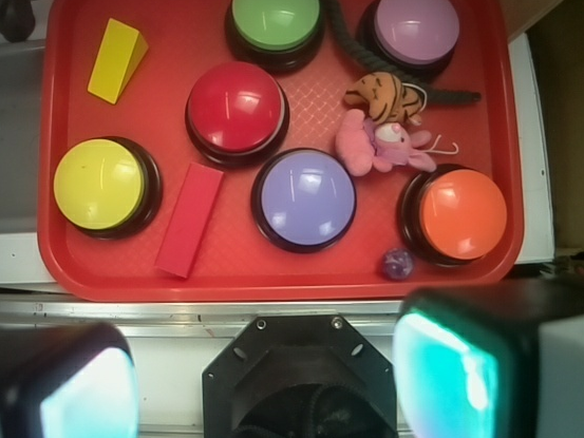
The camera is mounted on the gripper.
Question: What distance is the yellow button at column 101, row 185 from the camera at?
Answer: 25.7 cm, roughly.

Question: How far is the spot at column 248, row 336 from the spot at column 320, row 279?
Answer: approx 7.4 cm

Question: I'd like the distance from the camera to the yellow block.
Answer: I'd say 28.0 cm.

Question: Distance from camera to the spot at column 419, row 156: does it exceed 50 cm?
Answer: No.

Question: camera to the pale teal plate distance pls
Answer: I don't see any pale teal plate in this image.

